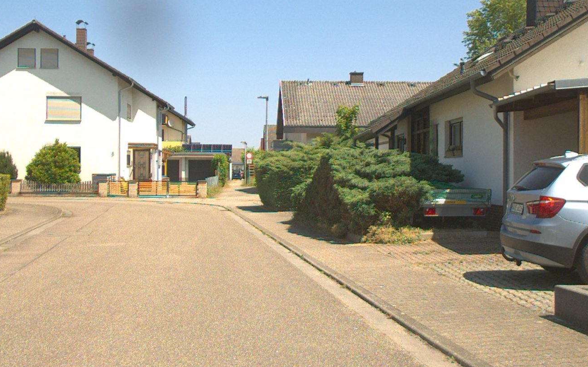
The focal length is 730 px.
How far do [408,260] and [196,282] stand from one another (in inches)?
157

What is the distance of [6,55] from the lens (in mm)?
41544

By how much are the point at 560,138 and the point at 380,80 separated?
34653 mm

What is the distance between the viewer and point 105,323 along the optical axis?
7.35 meters

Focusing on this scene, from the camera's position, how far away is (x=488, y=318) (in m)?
7.70

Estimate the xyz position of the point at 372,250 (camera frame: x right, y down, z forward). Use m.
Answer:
(1.47, 1.22, 13.87)

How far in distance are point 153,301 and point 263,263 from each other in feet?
12.6

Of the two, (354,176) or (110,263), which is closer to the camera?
(110,263)

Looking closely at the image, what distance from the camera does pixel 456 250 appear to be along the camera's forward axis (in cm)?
1354

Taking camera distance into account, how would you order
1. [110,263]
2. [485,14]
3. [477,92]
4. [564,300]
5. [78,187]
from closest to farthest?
[564,300] < [110,263] < [477,92] < [78,187] < [485,14]

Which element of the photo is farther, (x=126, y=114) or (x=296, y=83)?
(x=296, y=83)

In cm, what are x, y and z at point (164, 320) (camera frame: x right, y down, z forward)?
(-133, 134, 749)

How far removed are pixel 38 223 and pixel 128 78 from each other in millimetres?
21450

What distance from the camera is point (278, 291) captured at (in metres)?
9.36

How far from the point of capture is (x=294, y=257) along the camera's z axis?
13320mm

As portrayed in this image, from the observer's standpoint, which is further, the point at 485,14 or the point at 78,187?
the point at 485,14

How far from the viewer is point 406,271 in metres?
11.1

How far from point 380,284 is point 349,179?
22.2ft

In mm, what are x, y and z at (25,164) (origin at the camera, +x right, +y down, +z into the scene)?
(-15534, -1049, 41698)

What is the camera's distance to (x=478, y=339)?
676cm

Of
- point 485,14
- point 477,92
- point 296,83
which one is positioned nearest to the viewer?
point 477,92

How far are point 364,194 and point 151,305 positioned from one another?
27.2 ft

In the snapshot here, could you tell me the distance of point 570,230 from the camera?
29.9ft
